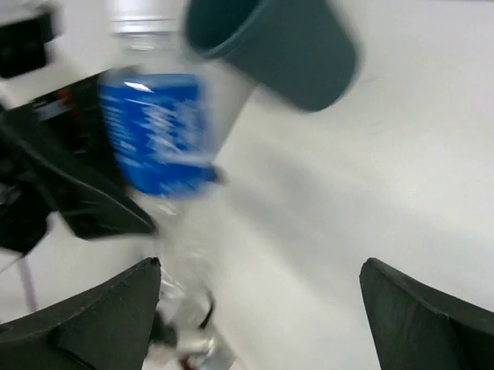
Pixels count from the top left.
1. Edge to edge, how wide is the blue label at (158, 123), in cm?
6.0
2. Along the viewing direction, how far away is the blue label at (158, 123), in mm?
202
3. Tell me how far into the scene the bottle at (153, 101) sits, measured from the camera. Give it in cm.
19.7
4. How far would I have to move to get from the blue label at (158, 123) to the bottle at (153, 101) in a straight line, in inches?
0.5
